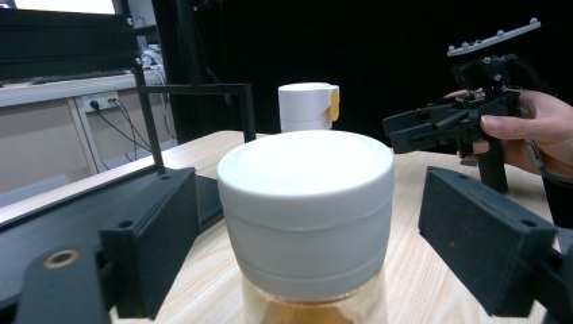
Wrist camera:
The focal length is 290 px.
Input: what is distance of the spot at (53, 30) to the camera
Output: 0.252 meters.
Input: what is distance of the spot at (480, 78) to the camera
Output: 0.355 meters.
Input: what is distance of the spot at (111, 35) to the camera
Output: 0.289 meters.
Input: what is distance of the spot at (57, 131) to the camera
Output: 1.185 meters.
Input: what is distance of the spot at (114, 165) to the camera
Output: 1.391 meters.
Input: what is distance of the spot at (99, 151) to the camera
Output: 1.330 meters.
